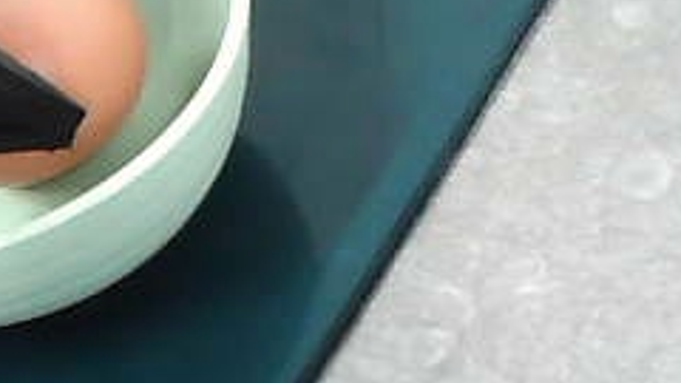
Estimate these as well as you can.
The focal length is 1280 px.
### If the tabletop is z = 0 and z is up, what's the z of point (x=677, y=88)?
0 mm

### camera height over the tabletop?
254 mm

